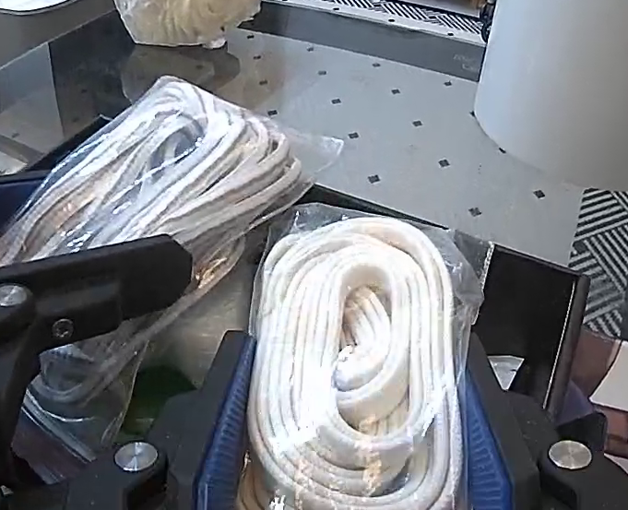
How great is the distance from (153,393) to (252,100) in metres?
0.263

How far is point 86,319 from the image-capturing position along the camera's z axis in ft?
0.371

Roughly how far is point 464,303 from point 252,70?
0.321m

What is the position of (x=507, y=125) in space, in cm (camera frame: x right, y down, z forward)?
(11.9, -7.9, 32.8)

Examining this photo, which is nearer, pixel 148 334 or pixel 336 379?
pixel 336 379

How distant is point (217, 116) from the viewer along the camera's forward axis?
0.159 m

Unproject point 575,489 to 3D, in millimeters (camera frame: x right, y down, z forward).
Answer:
(37, 34, 70)

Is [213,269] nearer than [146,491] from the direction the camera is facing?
No

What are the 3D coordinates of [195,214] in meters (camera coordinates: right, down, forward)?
(-0.031, -0.010, 0.143)

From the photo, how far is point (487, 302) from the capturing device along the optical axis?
16.0 centimetres

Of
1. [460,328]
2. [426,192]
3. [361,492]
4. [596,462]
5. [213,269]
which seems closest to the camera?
[596,462]

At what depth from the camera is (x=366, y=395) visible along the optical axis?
10.7 centimetres

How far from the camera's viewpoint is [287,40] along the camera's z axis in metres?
0.443

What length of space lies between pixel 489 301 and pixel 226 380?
0.287 feet

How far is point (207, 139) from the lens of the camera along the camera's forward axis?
0.505ft

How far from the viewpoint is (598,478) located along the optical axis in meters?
0.071

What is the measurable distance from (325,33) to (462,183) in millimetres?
227

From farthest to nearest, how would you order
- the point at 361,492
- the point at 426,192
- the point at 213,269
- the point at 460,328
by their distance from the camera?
the point at 426,192, the point at 213,269, the point at 460,328, the point at 361,492

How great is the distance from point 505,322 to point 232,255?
0.267 ft

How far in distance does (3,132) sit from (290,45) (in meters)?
0.235

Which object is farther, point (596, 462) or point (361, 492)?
point (361, 492)

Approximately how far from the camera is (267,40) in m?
0.445

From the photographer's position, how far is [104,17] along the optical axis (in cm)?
49.5
